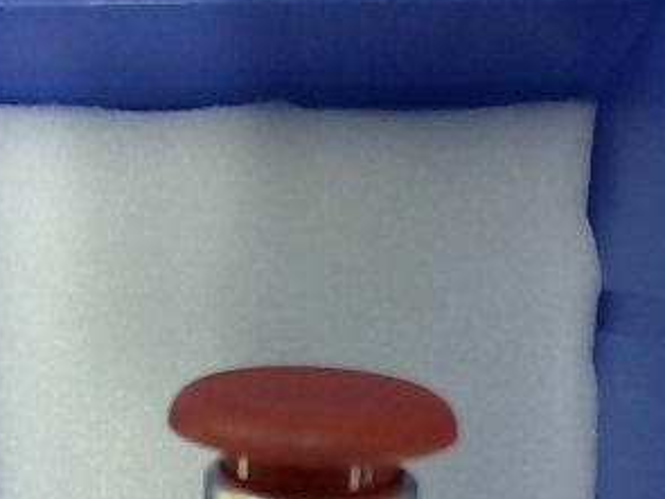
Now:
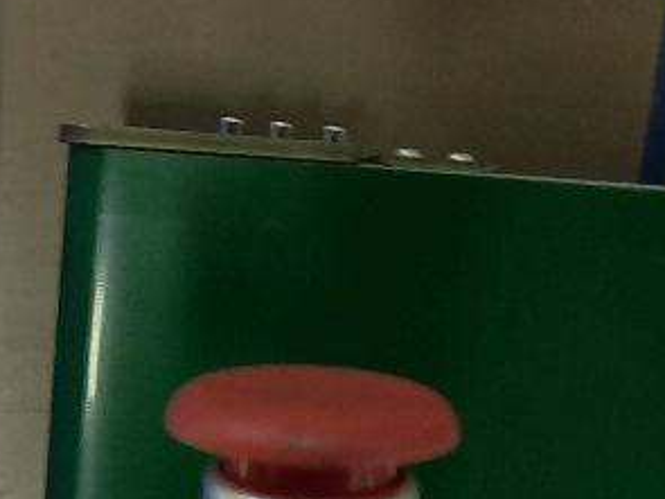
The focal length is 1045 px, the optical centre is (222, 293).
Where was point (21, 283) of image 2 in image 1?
out of view
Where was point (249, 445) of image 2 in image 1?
moved
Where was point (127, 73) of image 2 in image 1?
out of view
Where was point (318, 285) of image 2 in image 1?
out of view
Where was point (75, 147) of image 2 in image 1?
out of view
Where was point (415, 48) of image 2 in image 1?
out of view
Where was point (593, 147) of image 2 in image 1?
out of view
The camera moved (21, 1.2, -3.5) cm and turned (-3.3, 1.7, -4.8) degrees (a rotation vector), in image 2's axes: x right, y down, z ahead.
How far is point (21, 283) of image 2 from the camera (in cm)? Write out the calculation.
Same point in image 1: out of view, so can't triangulate
Depth by eye ≈ 35.7 cm
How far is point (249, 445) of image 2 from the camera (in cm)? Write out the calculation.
Same point in image 1: it moved, so can't triangulate
Depth by eye ≈ 14.2 cm
